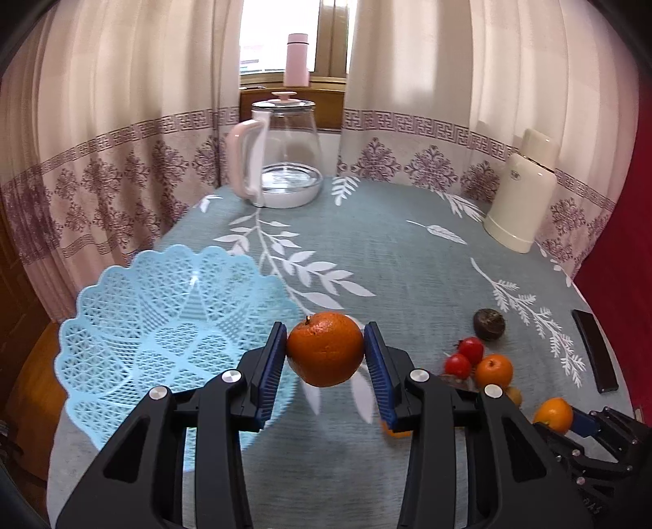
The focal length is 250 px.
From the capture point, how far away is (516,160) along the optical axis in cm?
34.2

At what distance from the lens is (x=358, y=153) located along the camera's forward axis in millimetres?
548

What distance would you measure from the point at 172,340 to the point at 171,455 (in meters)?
0.187

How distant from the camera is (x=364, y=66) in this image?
1.345 ft

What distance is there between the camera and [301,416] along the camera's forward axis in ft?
0.564

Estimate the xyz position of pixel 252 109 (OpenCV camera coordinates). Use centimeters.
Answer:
(-12.1, -26.9, 35.7)

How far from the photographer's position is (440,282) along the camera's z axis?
30.8cm

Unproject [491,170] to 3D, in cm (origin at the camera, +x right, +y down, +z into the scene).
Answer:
(47.6, -27.4, 55.8)

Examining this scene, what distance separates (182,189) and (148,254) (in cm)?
47.4

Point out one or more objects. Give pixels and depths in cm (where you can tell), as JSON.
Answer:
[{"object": "cream thermos", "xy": [521, 191], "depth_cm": 34.8}, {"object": "light blue lattice basket", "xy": [162, 337], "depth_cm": 20.3}, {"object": "dark orange tangerine", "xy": [324, 348], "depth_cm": 10.9}, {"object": "glass kettle", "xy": [281, 154]}]

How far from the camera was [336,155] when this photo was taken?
1.974 feet

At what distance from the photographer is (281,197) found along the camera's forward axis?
1.416ft

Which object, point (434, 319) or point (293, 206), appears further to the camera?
point (293, 206)

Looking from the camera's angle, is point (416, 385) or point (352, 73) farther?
point (352, 73)

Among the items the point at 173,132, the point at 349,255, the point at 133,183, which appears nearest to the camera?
the point at 349,255

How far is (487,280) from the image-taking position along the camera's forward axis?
31.5 centimetres

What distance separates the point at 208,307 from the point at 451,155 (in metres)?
0.629

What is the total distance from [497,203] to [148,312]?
1.971 feet
